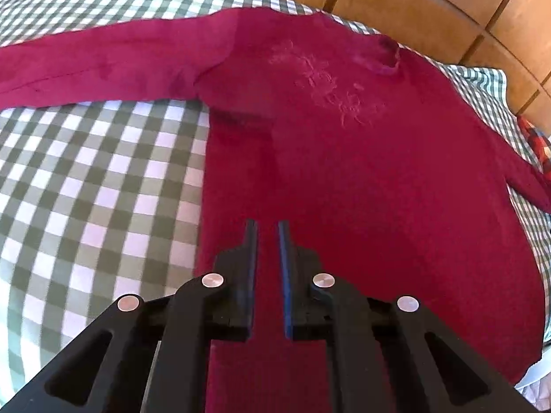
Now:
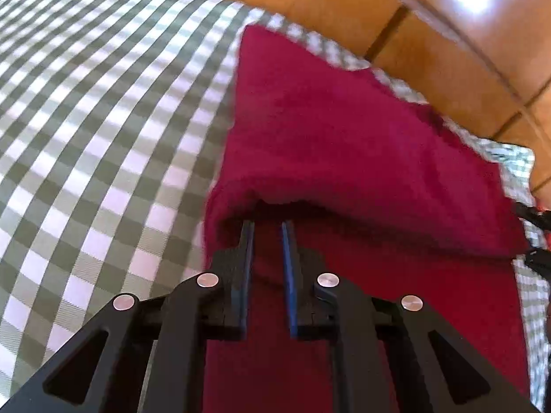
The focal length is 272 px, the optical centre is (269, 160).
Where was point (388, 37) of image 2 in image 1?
out of view
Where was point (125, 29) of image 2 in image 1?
[125, 16]
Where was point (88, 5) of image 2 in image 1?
[90, 5]
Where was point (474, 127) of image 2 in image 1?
[439, 55]
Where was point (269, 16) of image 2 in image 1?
out of view
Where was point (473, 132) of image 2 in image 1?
[440, 60]
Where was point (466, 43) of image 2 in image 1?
out of view
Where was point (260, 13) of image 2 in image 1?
out of view
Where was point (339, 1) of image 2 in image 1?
out of view
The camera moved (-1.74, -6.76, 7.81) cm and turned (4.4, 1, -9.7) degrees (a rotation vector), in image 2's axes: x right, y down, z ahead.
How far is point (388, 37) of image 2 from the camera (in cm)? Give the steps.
Same point in image 1: out of view, so can't triangulate
Depth ~ 39.9 cm
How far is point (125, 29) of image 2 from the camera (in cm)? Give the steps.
Same point in image 1: (125, 16)
Lens distortion: too large to triangulate
Depth ~ 22.9 cm
